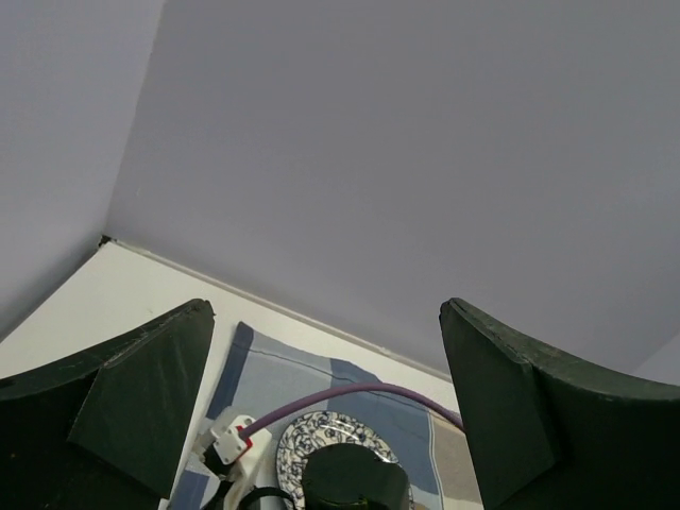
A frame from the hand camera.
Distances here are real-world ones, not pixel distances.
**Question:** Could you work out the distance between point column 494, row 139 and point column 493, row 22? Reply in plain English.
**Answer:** Around 0.179 meters, point to point.

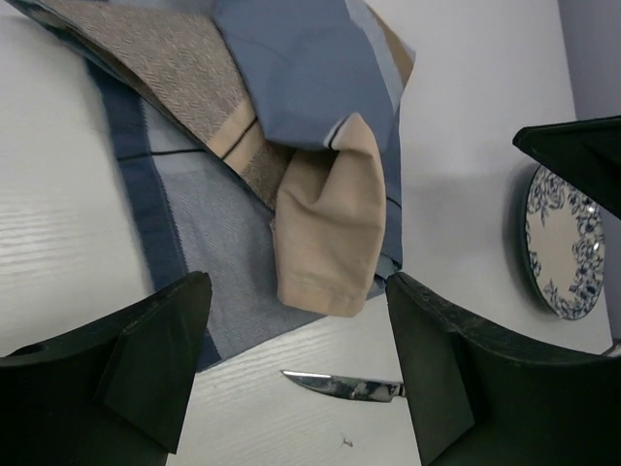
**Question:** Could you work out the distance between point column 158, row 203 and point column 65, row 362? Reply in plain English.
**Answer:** Around 0.184 meters, point to point.

